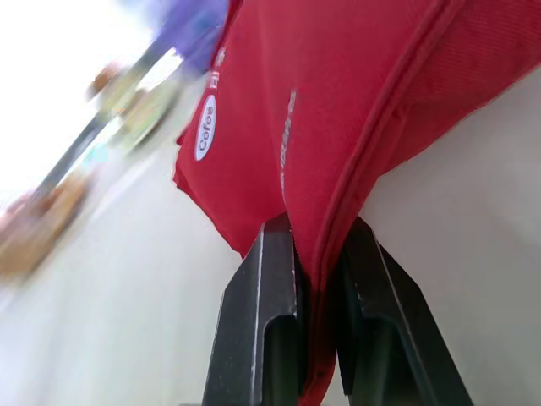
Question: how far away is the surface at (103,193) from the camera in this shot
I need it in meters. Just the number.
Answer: 0.450

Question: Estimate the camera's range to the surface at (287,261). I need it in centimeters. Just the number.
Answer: 6.2

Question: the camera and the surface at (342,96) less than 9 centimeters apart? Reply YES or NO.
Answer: YES

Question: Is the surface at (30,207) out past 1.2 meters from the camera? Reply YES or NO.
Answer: NO

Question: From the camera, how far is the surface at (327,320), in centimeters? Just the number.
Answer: 6.4

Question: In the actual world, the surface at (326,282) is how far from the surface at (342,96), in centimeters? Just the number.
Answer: 3.6

